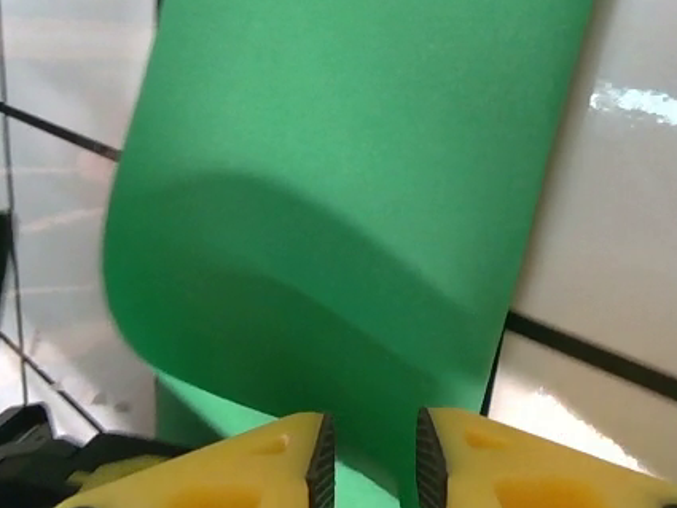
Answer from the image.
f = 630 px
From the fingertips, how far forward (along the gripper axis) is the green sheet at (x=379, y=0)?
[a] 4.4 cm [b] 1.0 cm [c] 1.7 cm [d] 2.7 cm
[a]
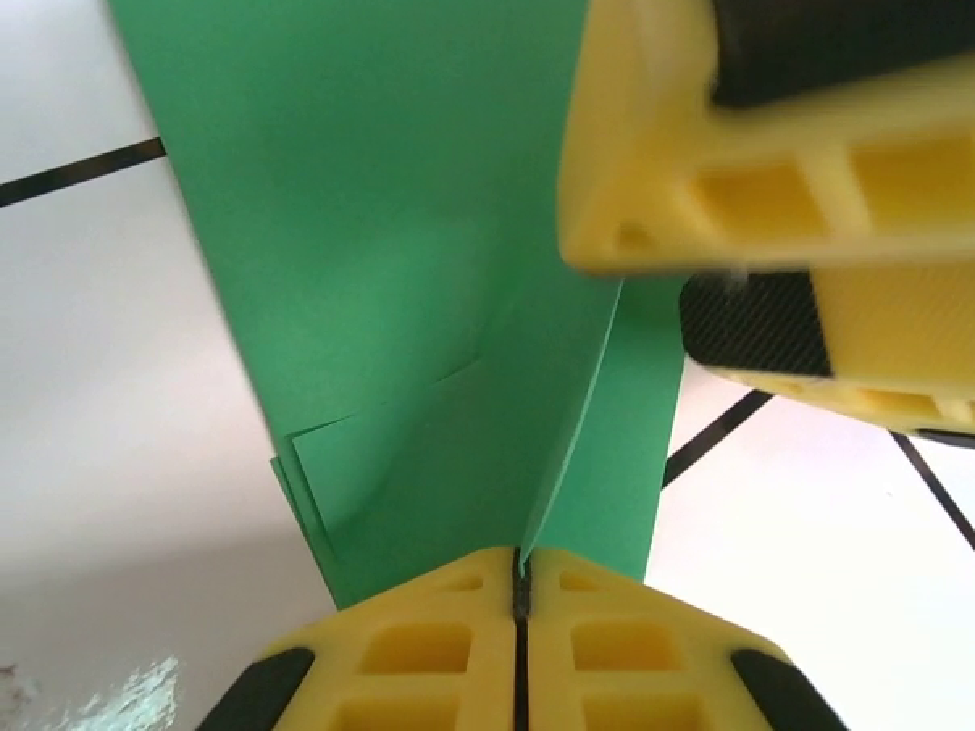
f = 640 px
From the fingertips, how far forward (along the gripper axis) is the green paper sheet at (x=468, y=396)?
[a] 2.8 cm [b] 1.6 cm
[a]
